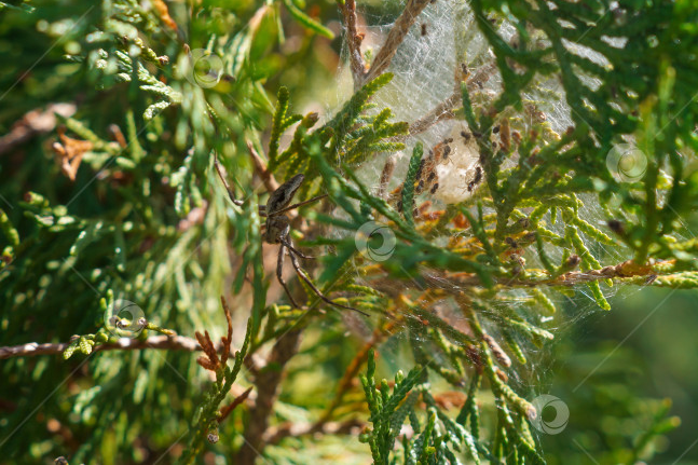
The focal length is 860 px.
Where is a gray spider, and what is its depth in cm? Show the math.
Position in the image: (282, 231)
Endpoints: (217, 156), (336, 306)
Size in pixels = √((336 − 217)² + (306 − 156)²) = 191 px
Real size ≈ 4.3 cm
Depth = focal length × real size / size in pixels = 860 × 4.3 / 191 = 19.4 cm
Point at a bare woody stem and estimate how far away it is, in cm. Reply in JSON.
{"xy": [402, 25], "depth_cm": 19.2}
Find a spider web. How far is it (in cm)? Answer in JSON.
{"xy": [419, 98], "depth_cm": 19.8}
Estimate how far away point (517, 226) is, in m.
0.18
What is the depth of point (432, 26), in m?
0.19
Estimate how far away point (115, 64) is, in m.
0.19
